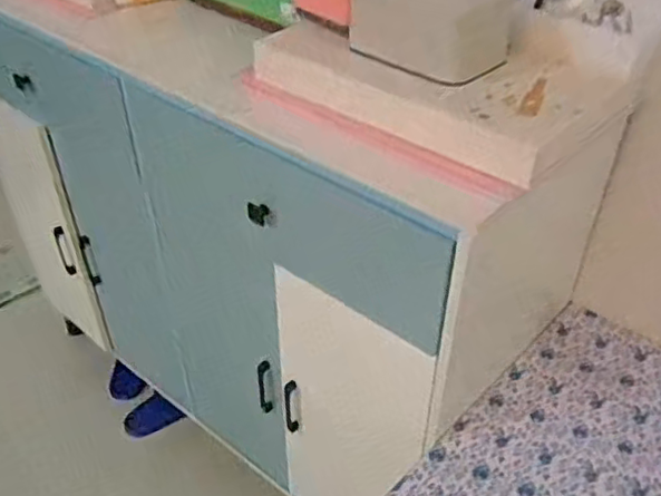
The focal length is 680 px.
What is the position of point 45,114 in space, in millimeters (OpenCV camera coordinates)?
(-493, -227, 1223)

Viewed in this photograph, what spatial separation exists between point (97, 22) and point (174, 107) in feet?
0.97

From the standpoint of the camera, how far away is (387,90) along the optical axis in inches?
33.30

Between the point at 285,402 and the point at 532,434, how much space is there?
16.22 inches

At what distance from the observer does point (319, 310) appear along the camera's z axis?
3.072 feet

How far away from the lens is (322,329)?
37.60 inches

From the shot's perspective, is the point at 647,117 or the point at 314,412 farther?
the point at 314,412

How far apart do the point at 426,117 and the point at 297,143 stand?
15.9 cm

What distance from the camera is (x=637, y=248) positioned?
3.443 feet

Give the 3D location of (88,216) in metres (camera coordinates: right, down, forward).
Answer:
(-0.463, -0.055, 1.333)

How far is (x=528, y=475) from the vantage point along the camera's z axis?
2.789 ft

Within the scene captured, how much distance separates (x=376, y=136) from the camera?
811 mm

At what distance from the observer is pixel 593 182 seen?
1042 mm

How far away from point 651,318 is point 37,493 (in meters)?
1.69

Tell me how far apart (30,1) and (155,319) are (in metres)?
0.59

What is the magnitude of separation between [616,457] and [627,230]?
361mm

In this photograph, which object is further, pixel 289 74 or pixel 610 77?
pixel 289 74

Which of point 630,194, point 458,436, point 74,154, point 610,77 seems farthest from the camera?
point 74,154

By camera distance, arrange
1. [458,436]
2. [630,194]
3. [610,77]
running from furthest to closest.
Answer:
[630,194] → [458,436] → [610,77]

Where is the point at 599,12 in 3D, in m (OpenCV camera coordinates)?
(0.328, -0.283, 0.850)

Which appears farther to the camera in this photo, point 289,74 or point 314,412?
point 314,412

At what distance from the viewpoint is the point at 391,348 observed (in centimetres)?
86.7

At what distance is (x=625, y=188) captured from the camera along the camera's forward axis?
102.2cm
